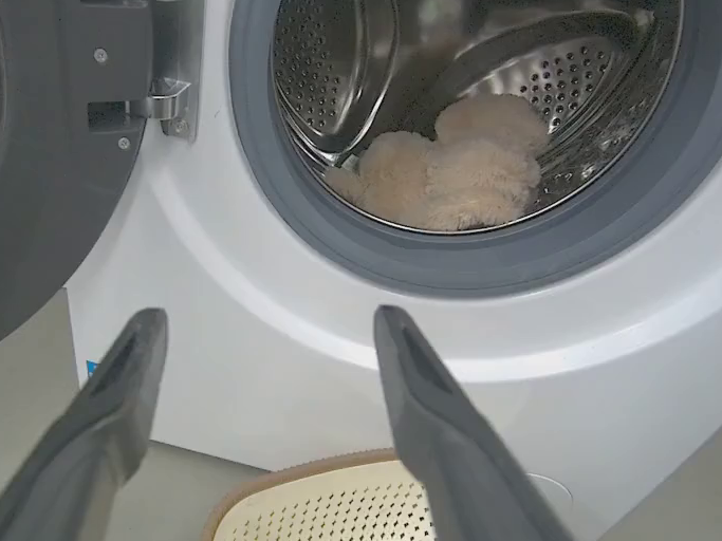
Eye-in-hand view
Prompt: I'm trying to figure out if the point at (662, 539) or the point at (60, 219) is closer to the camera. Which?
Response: point at (60, 219)

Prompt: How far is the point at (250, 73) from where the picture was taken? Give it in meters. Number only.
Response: 0.358

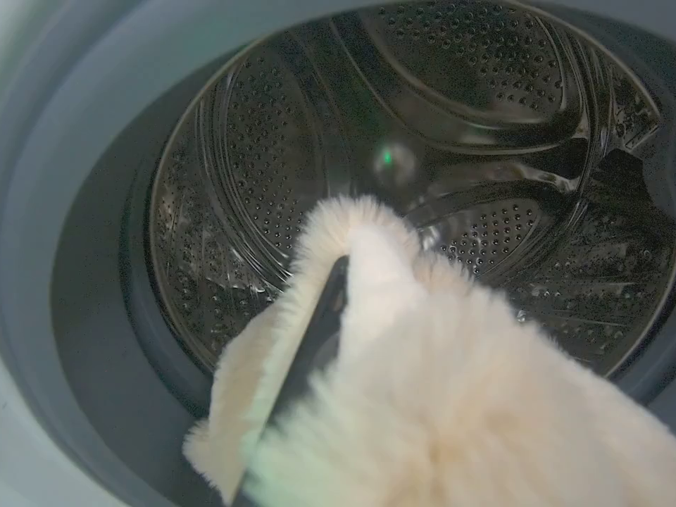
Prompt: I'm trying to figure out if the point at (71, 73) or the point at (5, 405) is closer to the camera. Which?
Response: point at (71, 73)

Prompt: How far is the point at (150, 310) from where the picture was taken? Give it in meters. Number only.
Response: 0.180

